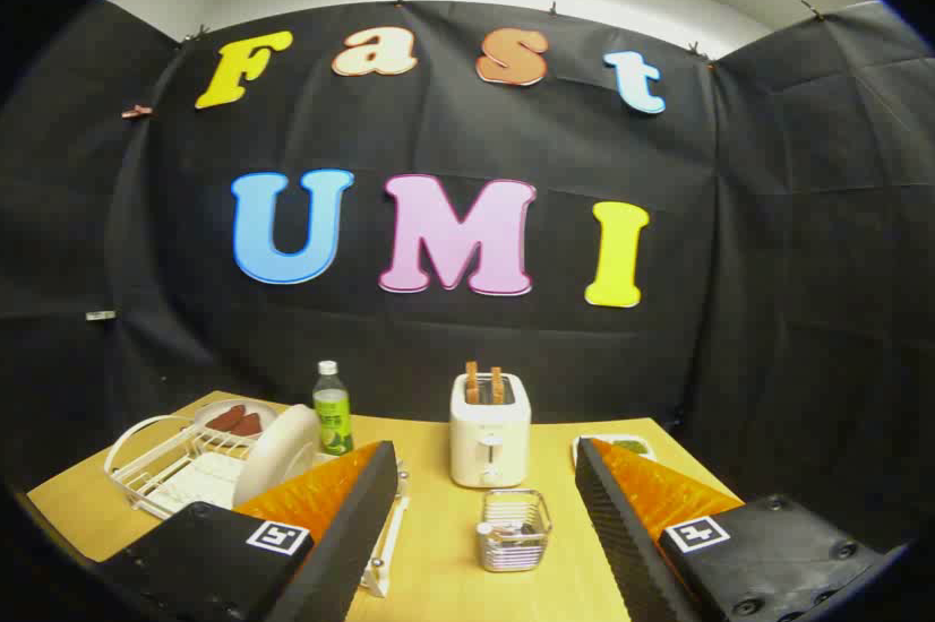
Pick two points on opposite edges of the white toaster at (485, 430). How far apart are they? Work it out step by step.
Real size ≈ 11.5 cm
Endpoints: (449, 430), (529, 430)
Size in pixels = 529 − 449 = 80 px
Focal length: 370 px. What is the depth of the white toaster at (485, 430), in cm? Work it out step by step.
Depth = focal length × real size ÷ size in pixels = 370 × 11.5 ÷ 80 = 53.2 cm
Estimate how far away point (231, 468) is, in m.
0.43
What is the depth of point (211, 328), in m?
0.74
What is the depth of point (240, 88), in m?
0.67
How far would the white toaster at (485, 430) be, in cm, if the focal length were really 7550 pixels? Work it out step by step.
Depth = focal length × real size ÷ size in pixels = 7550 × 11.5 ÷ 80 = 1085.3 cm
